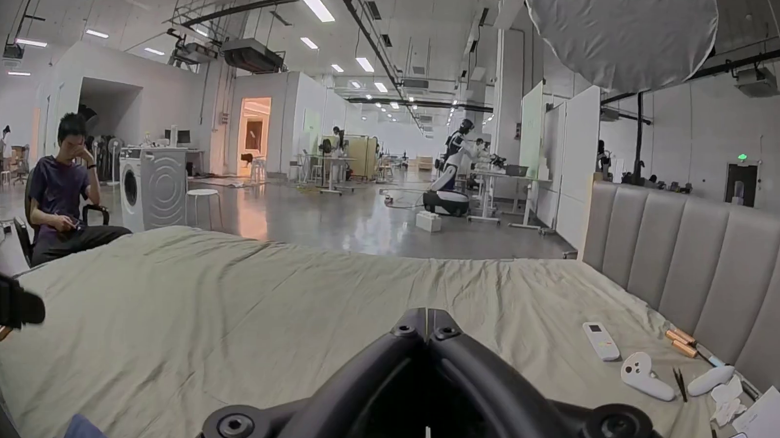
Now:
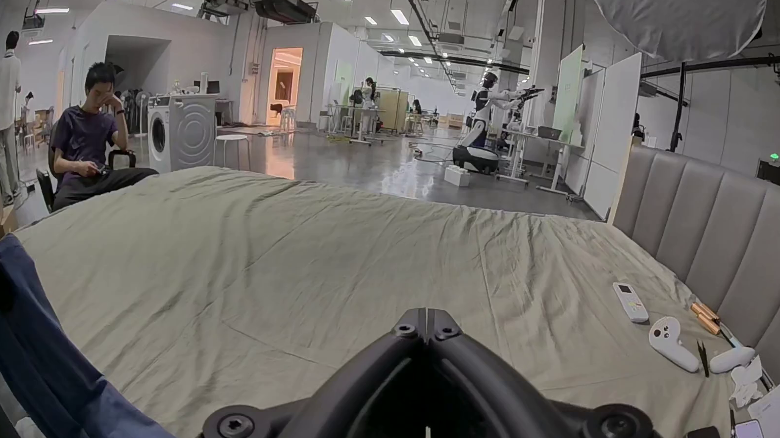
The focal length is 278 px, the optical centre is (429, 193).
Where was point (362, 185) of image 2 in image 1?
[335, 238]
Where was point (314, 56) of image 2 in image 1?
[283, 105]
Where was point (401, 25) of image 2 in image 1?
[366, 72]
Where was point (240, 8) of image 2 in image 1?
[210, 56]
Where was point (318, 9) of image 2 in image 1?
[285, 58]
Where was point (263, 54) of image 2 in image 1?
[233, 104]
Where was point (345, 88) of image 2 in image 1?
[314, 137]
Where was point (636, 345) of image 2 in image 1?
[608, 384]
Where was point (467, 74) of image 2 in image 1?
[433, 116]
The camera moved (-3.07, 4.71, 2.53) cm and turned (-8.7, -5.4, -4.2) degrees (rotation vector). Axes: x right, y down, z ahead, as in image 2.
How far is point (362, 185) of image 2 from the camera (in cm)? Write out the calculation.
In image 1: (335, 238)
Lens distortion: small
Corrected for the turn = (335, 238) rotated by (8.7, 5.4, 4.2) degrees = (363, 189)
Shift in y = 189 − 185 = 4 px, too small to triangulate
Estimated depth ≈ 293.7 cm
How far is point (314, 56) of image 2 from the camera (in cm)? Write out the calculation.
In image 1: (283, 105)
Lens distortion: too large to triangulate
Estimated depth ≈ 623.7 cm
